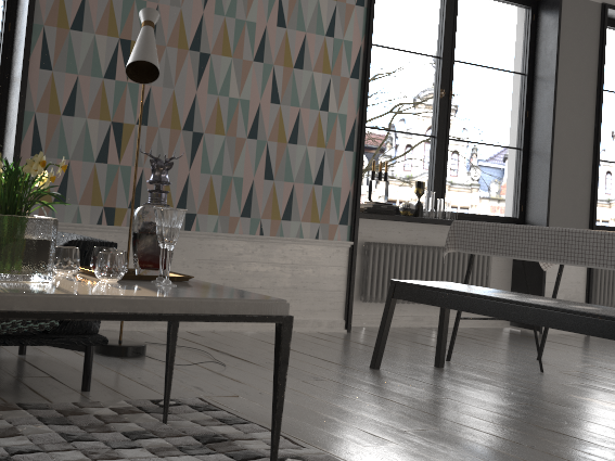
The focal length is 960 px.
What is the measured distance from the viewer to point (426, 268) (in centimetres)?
709

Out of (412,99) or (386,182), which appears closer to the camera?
(386,182)

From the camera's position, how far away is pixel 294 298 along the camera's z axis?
245 inches

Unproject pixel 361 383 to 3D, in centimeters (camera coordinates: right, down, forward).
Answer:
(25, 69, 449)

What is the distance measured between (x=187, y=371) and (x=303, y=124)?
7.46 ft

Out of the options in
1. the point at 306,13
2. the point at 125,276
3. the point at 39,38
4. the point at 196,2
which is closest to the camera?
the point at 125,276

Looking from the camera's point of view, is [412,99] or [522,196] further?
[412,99]

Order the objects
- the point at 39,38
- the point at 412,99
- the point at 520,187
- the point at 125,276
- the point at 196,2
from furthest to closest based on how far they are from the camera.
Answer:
the point at 412,99 → the point at 520,187 → the point at 196,2 → the point at 39,38 → the point at 125,276

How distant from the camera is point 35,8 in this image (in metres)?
5.17

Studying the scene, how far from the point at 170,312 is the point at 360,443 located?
3.62ft

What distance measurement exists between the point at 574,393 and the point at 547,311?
88cm

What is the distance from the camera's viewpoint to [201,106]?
5768mm

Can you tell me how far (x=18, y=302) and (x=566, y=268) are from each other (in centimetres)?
595

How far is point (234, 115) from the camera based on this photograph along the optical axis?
5.90 m

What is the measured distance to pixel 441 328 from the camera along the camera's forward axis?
514cm

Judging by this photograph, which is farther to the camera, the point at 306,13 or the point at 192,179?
the point at 306,13

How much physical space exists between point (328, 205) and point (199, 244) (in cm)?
97

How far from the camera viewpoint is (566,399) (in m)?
4.56

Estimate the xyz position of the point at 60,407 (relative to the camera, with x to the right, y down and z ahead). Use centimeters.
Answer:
(-86, 61, 335)

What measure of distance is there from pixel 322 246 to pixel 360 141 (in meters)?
0.75

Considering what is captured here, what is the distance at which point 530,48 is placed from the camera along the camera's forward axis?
7.53 meters

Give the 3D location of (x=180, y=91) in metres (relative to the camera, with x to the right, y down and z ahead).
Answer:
(-0.76, -0.83, 5.69)

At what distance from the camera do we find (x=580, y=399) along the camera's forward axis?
4596 millimetres
